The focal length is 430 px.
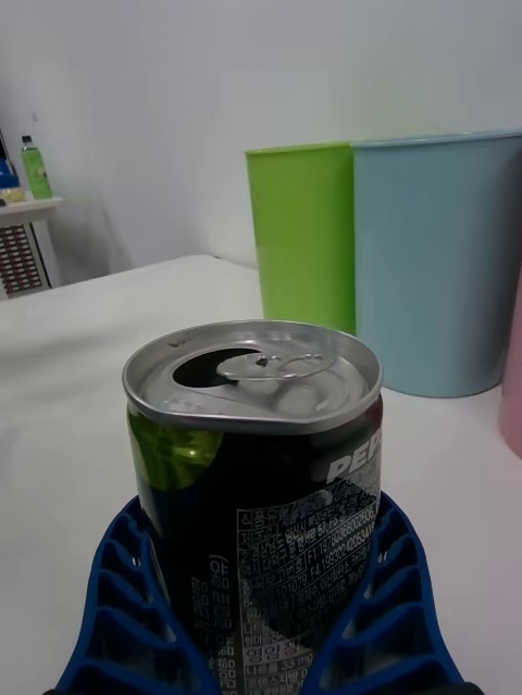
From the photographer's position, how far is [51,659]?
218 mm

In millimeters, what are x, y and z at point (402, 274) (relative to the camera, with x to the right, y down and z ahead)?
(125, -65, 364)

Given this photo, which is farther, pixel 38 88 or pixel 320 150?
pixel 38 88

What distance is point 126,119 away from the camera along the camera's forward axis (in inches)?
45.71

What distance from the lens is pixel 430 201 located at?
32.5cm

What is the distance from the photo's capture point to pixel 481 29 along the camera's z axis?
0.401m

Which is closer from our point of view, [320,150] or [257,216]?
[320,150]

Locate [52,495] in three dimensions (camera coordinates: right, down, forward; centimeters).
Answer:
(-15.7, 11.2, 32.6)

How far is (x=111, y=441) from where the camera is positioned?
0.384 m

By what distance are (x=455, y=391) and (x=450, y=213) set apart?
16.4cm

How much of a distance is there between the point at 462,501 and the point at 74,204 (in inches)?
80.73

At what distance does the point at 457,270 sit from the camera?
343 millimetres

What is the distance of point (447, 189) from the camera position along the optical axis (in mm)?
316

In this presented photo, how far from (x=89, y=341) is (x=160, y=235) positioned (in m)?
0.698

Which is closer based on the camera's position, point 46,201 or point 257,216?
point 257,216

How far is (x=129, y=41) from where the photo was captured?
99.4 cm

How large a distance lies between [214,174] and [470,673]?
871 mm

